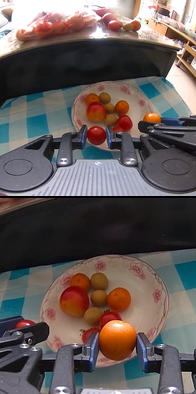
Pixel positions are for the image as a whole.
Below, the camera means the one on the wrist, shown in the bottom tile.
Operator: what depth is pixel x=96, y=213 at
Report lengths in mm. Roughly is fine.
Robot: 265
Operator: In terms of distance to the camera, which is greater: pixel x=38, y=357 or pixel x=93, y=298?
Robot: pixel x=93, y=298
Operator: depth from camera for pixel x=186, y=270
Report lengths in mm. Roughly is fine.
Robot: 281
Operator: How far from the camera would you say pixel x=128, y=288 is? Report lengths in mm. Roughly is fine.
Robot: 280
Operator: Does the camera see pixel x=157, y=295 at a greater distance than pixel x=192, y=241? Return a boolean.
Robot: False
